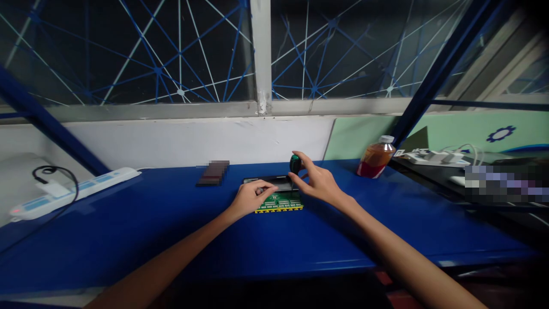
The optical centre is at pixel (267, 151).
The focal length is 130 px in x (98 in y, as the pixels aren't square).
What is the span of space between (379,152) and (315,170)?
0.882ft

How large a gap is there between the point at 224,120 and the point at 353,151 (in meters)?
0.53

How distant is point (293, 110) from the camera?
0.54 metres

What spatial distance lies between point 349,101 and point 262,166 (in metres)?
0.49

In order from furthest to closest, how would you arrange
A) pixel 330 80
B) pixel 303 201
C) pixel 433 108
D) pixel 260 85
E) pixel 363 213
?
pixel 433 108, pixel 330 80, pixel 260 85, pixel 303 201, pixel 363 213

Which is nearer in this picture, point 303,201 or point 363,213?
point 363,213

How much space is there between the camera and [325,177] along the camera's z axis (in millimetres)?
263

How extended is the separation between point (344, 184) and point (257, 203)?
1.398 ft

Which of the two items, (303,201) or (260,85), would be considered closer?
(303,201)

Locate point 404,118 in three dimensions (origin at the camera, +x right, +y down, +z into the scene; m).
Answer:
(0.475, -0.152, 0.457)

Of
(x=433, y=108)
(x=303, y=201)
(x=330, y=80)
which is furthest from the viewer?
(x=433, y=108)

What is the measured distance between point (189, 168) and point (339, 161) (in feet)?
1.95

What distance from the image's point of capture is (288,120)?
449 mm

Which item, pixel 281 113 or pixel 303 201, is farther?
pixel 281 113

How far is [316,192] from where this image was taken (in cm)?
25.7

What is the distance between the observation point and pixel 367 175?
1.398 ft

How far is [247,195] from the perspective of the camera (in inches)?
11.09

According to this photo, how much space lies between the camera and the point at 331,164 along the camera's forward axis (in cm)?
55.2

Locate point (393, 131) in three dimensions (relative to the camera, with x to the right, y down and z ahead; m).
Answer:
(0.475, -0.098, 0.497)

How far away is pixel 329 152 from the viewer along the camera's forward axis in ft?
1.79

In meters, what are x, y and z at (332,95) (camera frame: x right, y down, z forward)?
(0.255, -0.292, 0.521)

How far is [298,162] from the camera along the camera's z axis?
0.29 meters

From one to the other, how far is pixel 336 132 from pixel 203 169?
530 mm
